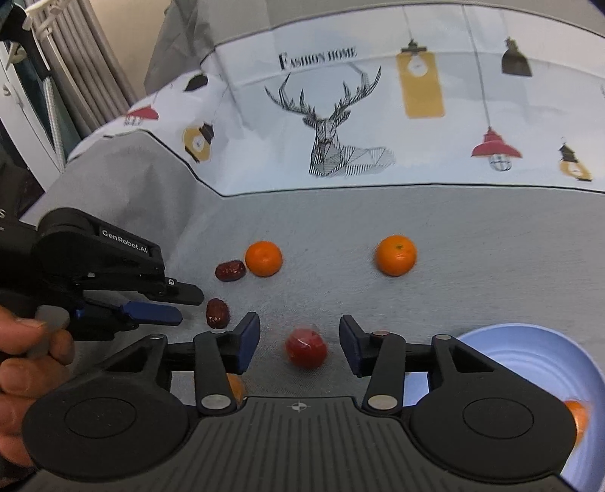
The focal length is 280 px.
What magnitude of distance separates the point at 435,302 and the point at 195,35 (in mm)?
602

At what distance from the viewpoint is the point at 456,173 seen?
31.8 cm

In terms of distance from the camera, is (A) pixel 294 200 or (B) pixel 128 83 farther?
(B) pixel 128 83

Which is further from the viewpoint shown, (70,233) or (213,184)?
(213,184)

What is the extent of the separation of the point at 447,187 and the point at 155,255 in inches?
12.64

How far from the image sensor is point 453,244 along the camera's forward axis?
0.256 meters

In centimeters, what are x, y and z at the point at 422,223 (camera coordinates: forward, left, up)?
(28.6, -13.2, 3.3)

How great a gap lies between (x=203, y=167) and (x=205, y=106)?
116 mm

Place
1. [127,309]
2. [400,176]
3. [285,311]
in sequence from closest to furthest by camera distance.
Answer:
[127,309] → [285,311] → [400,176]

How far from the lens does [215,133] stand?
0.430 m

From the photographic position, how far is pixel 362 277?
26.5cm

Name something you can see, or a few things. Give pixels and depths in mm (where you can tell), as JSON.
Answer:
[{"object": "small red fruit", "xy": [306, 347], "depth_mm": 209}, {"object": "blue plate", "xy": [529, 347], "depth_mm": 152}, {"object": "orange", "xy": [576, 416]}]

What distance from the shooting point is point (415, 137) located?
360 millimetres

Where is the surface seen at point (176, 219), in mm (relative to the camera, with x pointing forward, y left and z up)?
(365, 173, 47)

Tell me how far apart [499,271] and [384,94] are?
1.005 feet

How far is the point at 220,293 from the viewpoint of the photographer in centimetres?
29.8

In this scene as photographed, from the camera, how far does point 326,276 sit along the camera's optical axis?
10.93 inches

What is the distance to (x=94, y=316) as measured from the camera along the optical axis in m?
0.176
